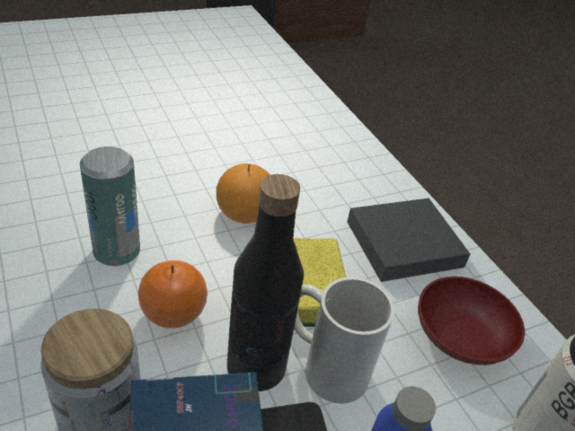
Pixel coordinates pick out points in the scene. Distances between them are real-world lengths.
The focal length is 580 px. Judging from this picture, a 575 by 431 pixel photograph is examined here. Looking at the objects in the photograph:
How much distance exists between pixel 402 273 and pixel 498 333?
12.4 centimetres

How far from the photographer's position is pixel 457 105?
2611 mm

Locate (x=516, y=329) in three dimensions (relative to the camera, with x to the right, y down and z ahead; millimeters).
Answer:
(246, 123, 629)

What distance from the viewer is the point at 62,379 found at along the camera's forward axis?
1.394ft

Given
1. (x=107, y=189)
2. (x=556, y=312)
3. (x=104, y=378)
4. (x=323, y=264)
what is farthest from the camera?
(x=556, y=312)

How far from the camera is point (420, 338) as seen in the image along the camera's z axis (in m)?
0.635

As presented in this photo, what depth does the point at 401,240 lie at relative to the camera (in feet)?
2.341

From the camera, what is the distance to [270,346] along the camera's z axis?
0.518m

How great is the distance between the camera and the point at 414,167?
2.211 m

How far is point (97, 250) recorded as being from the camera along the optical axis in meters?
0.648

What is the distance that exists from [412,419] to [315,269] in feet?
0.813

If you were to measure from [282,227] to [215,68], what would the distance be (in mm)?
664

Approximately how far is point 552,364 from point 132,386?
36.3cm

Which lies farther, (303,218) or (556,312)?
(556,312)

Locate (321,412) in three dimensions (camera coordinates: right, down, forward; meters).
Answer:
(0.032, 0.185, 0.547)

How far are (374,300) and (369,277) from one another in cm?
15.0

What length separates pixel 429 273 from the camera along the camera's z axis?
0.711m

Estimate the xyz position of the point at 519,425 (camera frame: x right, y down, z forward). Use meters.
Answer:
(0.217, 0.196, 0.544)

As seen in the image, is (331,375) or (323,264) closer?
(331,375)

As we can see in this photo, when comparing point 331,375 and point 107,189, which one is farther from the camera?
point 107,189

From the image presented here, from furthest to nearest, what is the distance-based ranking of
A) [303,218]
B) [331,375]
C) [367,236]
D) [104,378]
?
[303,218] → [367,236] → [331,375] → [104,378]

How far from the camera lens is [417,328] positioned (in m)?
0.646

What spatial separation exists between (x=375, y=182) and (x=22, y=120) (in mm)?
523
